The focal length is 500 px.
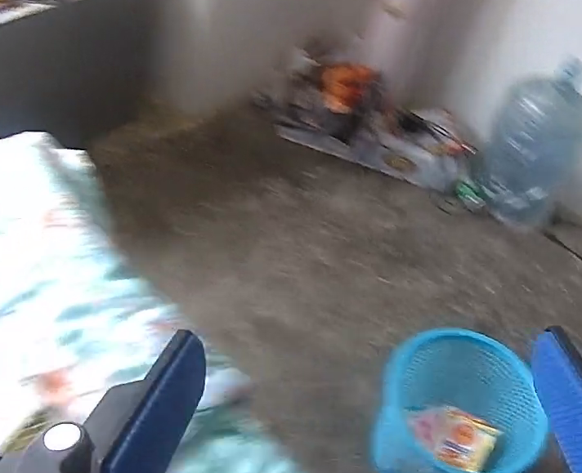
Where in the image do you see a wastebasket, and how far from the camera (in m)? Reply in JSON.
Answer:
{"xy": [463, 413], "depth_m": 0.754}

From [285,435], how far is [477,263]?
0.677 metres

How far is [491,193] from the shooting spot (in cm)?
133.4

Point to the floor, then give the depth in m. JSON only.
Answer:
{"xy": [303, 250], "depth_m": 1.120}

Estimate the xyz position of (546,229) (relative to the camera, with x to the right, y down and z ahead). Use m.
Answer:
(0.755, -0.013, 1.359)

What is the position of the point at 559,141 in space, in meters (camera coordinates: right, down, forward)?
(0.700, -0.247, 1.169)

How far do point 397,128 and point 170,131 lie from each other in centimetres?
63.5

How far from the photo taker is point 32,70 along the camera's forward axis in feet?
3.084

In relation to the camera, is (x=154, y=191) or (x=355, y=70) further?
(x=355, y=70)

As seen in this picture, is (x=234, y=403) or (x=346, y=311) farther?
(x=346, y=311)

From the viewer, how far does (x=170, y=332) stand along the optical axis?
1.126ft

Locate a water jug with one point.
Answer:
(535,144)

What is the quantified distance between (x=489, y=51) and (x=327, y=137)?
22.69 inches

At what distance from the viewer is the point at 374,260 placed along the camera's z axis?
3.744 ft

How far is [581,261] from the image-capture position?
4.233 feet

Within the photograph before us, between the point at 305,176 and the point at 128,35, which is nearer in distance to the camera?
the point at 128,35

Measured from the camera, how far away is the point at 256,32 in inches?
53.65

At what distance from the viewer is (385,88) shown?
1409 mm

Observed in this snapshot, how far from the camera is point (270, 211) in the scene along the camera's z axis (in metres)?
1.193

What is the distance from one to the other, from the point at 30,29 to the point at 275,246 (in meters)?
0.714
